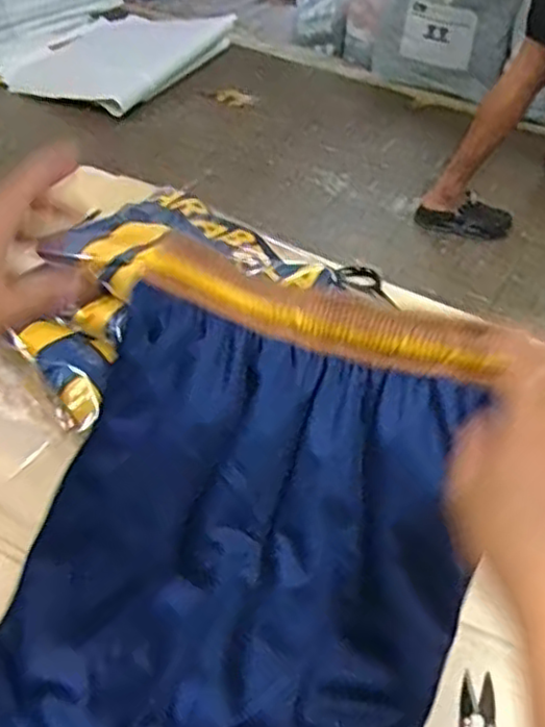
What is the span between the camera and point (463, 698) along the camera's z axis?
496 millimetres

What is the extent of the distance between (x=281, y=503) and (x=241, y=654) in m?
0.102

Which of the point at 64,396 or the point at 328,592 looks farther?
the point at 64,396

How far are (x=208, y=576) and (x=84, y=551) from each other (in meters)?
0.088

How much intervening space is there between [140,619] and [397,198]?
2.045 meters

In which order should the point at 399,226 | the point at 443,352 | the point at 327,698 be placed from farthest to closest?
the point at 399,226 → the point at 443,352 → the point at 327,698

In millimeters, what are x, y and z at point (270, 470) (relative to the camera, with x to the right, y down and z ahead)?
(-1, 74, 497)

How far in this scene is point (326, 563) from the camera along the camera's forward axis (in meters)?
0.472

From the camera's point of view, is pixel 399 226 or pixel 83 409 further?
pixel 399 226

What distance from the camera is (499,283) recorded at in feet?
6.927

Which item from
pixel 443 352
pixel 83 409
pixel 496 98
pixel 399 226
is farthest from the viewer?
pixel 399 226

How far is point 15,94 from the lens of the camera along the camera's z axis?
2.582 metres

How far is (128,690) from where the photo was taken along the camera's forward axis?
1.534 ft

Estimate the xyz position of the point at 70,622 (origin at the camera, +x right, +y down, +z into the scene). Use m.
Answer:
(-0.138, 0.176, 0.485)

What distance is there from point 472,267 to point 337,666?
1.882 metres

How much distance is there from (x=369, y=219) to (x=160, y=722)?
1972mm

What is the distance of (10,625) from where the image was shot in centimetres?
49.4

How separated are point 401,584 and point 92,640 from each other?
210 mm

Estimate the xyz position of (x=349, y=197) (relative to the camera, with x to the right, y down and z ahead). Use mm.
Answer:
(243, -521, 2349)

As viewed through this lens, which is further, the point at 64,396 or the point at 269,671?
the point at 64,396

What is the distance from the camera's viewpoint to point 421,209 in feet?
7.475

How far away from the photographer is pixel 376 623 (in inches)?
17.86

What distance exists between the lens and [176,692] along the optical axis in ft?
1.512
